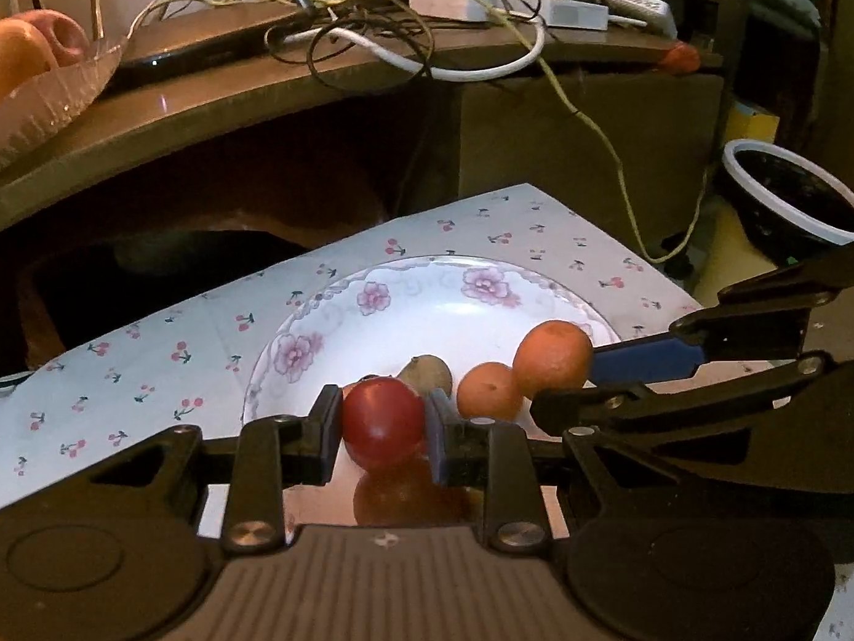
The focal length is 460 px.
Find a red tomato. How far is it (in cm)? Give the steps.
Position in the image: (383, 420)
Opposite edges: (383, 377), (383, 468)
Apparent size = 468 − 377 = 91 px
Physical size ≈ 3.0 cm
Depth = focal length × physical size / apparent size = 460 × 3.0 / 91 = 15.2 cm
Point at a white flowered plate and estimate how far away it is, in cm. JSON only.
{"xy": [468, 311], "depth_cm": 25.3}
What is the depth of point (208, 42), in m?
0.298
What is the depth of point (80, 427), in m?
0.219
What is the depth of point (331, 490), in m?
0.182
